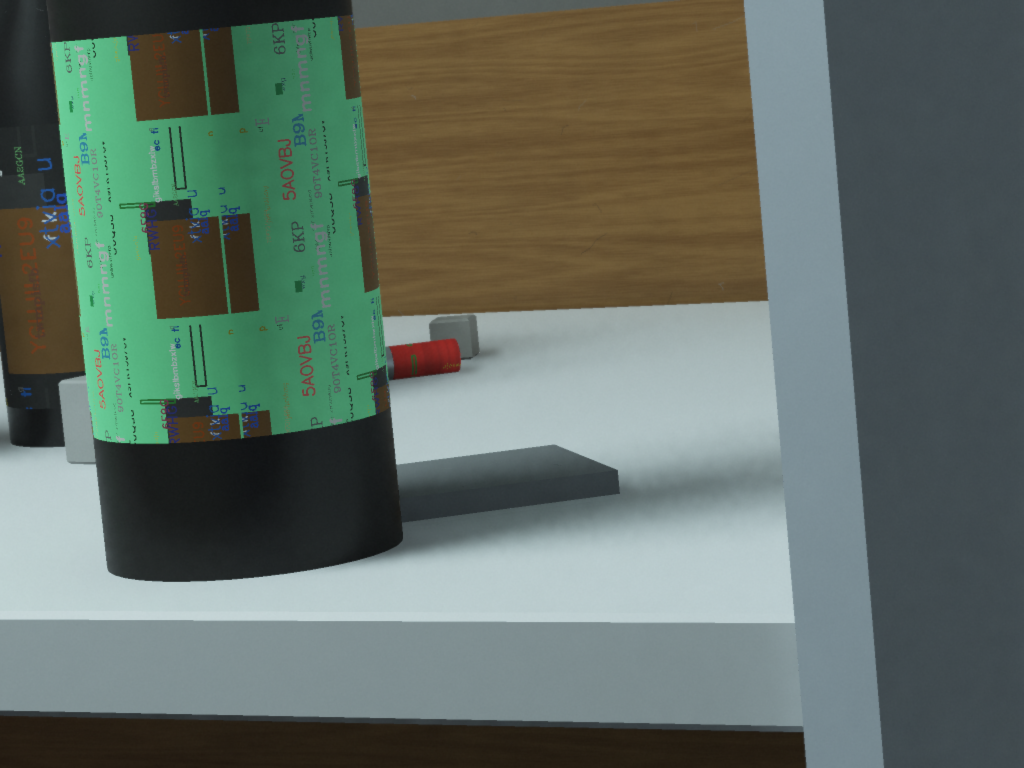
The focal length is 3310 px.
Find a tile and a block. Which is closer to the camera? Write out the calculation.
Tile: pixel (500, 482), depth ~ 102.4 cm
Block: pixel (458, 332), depth ~ 143.4 cm
Depths: 102.4 < 143.4
Answer: tile
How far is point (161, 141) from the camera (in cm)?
92.4
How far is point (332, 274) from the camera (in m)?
0.94
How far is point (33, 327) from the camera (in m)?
1.26
